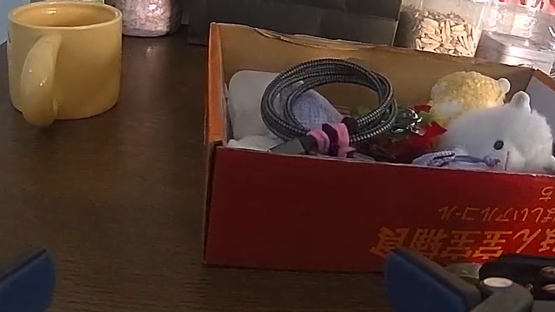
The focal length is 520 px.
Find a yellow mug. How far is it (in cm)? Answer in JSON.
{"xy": [64, 45], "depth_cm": 36.8}
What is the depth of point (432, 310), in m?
0.106
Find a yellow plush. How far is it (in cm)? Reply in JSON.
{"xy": [460, 92], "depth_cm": 34.9}
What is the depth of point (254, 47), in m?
0.443
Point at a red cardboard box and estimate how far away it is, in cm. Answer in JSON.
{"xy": [276, 211], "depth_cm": 24.4}
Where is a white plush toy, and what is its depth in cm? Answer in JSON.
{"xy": [510, 136], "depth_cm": 28.1}
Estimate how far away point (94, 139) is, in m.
0.377
